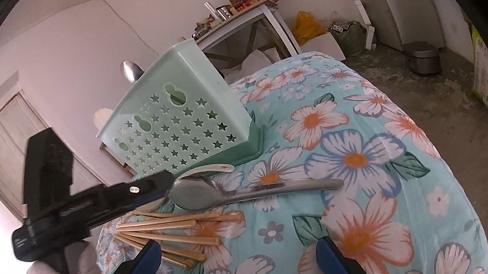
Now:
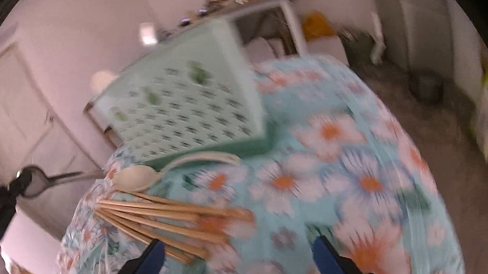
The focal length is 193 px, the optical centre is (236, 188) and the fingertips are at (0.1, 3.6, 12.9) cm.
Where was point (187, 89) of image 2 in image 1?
[171, 111]
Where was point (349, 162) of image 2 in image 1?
[331, 145]
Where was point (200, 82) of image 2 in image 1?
[180, 102]
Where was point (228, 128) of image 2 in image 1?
[215, 139]
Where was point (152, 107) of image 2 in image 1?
[147, 133]
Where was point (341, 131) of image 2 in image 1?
[323, 118]
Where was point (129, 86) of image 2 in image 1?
[124, 117]
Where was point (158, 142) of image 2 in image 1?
[161, 164]
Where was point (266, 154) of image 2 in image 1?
[259, 157]
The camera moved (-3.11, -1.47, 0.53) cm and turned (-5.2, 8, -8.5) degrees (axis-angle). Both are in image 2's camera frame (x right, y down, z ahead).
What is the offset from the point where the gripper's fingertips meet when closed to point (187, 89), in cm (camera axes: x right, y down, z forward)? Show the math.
Match in image 1: (171, 111)
Lens distortion: large, but it has little effect on this depth
Corrected for the turn = (171, 111) rotated by (5.2, -8, 8.5) degrees = (151, 73)
Disparity in x = 151 - 187 = -36 px
Pixels from centre = 151 - 236 = -85 px
Depth = (focal length * move right - pixels from centre * move ahead) / disparity = (193 * (-3.11) - (-85) * 0.53) / (-36) = (-600.23 - (-45.05)) / (-36) = -555.18 / (-36) = 15.4 cm
Right of the camera ~ -4.5 cm
Down from the camera ~ -8.9 cm
From the fingertips = (right, down, depth) - fingertips = (-4.5, -8.9, 15.4) - (0.1, 3.6, 12.9) = (-4.6, -12.5, 2.5) cm
Between the fingers? no
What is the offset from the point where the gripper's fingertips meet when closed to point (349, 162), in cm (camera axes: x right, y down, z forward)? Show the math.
Match in image 1: (331, 145)
Lens distortion: too large to triangulate
Estimated depth ~ 13.8 cm
Right of the camera ~ 9.2 cm
Down from the camera ~ -2.1 cm
From the fingertips = (right, down, depth) - fingertips = (9.2, -2.1, 13.8) - (0.1, 3.6, 12.9) = (9.1, -5.7, 0.9) cm
Between the fingers? no
